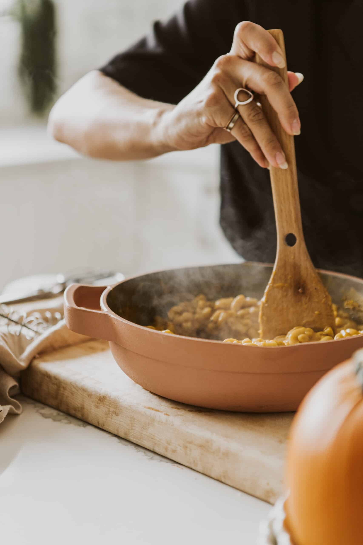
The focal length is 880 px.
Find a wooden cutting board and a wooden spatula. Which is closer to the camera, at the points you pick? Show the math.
Wooden cutting board: pixel (163, 418), depth ≈ 78.0 cm
Wooden spatula: pixel (293, 256), depth ≈ 89.0 cm
Compare the depths: 78.0 < 89.0
Closer to the camera: wooden cutting board
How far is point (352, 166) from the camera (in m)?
1.08
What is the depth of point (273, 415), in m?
0.78
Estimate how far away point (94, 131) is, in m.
1.15
